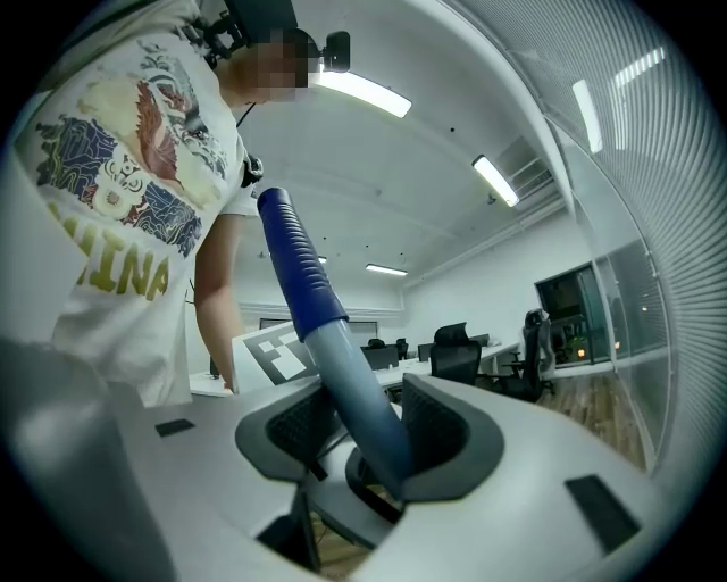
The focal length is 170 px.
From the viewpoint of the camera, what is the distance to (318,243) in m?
4.672

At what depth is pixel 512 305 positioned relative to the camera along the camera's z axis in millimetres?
3177

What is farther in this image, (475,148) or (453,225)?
(453,225)

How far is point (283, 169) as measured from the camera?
2.469 m

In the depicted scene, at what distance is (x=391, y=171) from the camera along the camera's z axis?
263.3 centimetres

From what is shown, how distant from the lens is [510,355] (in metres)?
2.686

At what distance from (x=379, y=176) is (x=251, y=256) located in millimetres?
4328

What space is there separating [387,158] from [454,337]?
2.796 m

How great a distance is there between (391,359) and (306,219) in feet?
11.474

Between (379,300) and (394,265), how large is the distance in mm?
1359

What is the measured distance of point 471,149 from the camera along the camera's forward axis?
6.851 ft

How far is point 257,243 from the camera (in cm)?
432.7

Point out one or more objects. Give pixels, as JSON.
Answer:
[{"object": "handle", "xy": [340, 365]}]

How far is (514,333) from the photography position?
9.986ft

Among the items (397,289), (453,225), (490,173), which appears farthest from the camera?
(397,289)

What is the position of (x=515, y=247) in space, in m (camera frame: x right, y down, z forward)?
(3.466, -0.985, 3.210)

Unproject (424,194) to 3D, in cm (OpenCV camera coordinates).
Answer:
(115.2, -189.9, 309.6)
